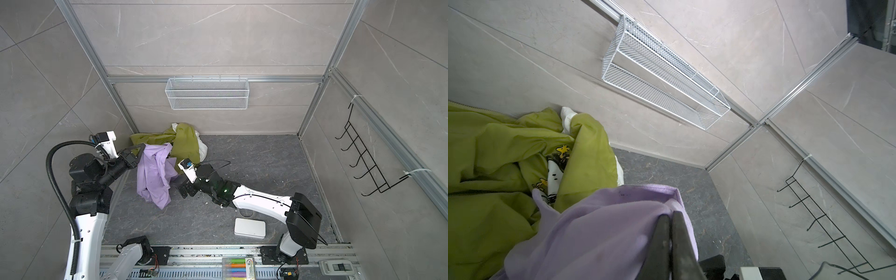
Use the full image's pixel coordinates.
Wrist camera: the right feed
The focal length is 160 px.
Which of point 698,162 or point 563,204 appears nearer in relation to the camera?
point 563,204

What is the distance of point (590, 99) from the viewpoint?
535mm

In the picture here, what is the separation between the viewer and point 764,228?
31.05 inches

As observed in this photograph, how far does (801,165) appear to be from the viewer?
0.740 metres

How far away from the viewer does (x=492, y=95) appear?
0.443 m

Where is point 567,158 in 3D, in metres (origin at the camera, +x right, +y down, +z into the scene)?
(-0.270, 0.060, 0.401)

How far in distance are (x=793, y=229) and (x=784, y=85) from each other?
642mm

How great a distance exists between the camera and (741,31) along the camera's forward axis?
54.0cm

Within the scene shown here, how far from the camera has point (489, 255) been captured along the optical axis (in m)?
0.253

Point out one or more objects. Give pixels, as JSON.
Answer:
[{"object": "cloth", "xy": [597, 230]}]

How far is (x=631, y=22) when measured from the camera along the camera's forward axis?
0.406m

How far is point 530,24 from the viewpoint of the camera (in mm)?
374

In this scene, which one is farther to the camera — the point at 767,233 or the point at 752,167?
the point at 752,167

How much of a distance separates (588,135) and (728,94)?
0.595 m

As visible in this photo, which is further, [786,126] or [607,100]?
[786,126]

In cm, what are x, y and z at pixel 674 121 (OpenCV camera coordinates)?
(1.2, -5.1, 72.6)

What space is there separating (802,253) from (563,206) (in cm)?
91.9

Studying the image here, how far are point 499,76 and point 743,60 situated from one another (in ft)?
2.578
